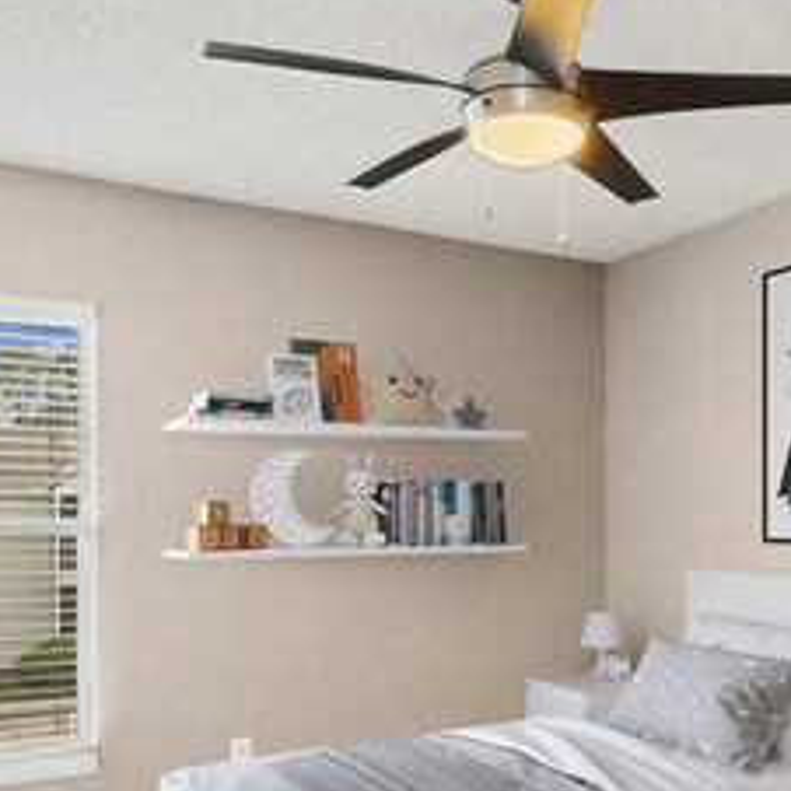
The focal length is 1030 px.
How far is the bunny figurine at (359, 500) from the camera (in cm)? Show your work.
Opposite edges: (357, 454), (365, 547)
Real span ≈ 37.6 cm
Span in pixels = √((365 - 357)² + (547 - 454)²) = 93 px
Distance = focal length × real span / span in pixels = 1030 × 37.6 / 93 = 416.4 cm
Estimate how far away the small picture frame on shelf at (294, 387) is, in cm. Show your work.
Opposite edges: (293, 352), (293, 423)
Real span ≈ 28.1 cm
Span in pixels = 423 - 352 = 71 px
Distance = focal length × real span / span in pixels = 1030 × 28.1 / 71 = 407.6 cm
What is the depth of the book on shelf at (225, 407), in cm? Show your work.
Opposite edges: (188, 404), (272, 406)
Real span ≈ 31.0 cm
Span in pixels = √((272 - 188)² + (406 - 404)²) = 84 px
Distance = focal length × real span / span in pixels = 1030 × 31.0 / 84 = 380.1 cm
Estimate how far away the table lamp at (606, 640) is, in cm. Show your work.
Opposite edges: (594, 610), (612, 680)
Real span ≈ 32.1 cm
Span in pixels = √((612 - 594)² + (680 - 610)²) = 72 px
Distance = focal length × real span / span in pixels = 1030 × 32.1 / 72 = 459.2 cm
